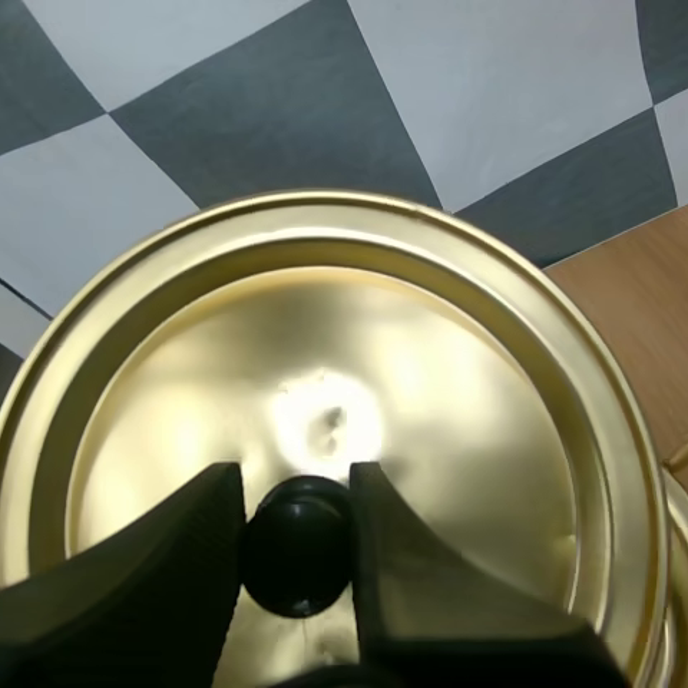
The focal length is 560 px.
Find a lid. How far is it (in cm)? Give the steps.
Location: (294, 333)
Edge pixels: (19, 374), (653, 456)
Size in the image = sqrt((653 - 19)^2 + (456 - 374)^2) = 639 px
True size: about 16.6 cm
Depth = focal length * true size / size in the image = 560 * 16.6 / 639 = 14.5 cm
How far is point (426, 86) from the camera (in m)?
0.351
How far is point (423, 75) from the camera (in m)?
0.347
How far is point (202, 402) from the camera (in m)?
0.158
